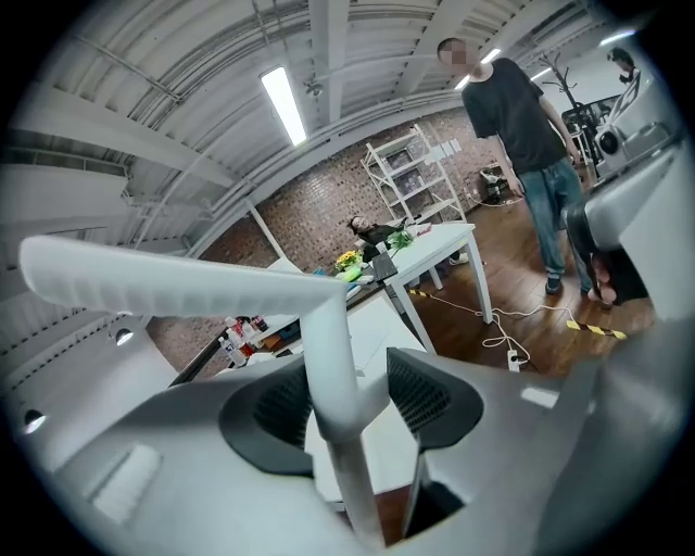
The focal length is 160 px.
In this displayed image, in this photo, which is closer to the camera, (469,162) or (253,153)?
(253,153)

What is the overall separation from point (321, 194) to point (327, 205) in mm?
228

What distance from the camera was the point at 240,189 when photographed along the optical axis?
228.1 centimetres

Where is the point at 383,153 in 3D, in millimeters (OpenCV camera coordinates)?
(621, -2036, 2437)

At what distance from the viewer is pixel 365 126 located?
2562 millimetres

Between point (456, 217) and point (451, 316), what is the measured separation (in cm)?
279.3

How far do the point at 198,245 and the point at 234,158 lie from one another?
1915 mm

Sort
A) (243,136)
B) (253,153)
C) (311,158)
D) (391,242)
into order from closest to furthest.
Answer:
(391,242)
(243,136)
(253,153)
(311,158)

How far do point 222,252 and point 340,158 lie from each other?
299.5 cm

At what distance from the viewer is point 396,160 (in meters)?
2.76

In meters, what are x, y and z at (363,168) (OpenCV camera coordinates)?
(0.289, -1.935, 2.786)

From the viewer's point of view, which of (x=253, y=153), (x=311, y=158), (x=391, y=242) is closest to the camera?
(x=391, y=242)

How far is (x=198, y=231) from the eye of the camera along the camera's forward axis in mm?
2749

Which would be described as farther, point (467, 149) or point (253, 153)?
point (467, 149)

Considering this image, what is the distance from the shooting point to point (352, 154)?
270.8 cm

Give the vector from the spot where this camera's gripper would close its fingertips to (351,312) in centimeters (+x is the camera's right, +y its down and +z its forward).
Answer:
(1.0, 16.3, 73.7)

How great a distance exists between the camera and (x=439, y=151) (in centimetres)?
277.7

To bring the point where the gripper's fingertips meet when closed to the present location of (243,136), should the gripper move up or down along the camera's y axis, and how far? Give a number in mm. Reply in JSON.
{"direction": "up", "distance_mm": 1958}

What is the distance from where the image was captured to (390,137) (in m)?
2.67

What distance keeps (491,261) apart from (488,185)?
8.948ft

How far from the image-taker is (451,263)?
197.0cm

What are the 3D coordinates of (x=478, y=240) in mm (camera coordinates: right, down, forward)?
(1919, -453, 2015)

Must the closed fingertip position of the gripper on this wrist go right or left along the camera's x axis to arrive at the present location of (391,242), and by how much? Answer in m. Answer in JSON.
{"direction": "right", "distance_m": 0.329}

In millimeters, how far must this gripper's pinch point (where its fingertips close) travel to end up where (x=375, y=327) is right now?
475

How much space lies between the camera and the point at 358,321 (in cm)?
64.3

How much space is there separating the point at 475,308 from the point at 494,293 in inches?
9.40

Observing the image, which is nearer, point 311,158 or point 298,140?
point 298,140
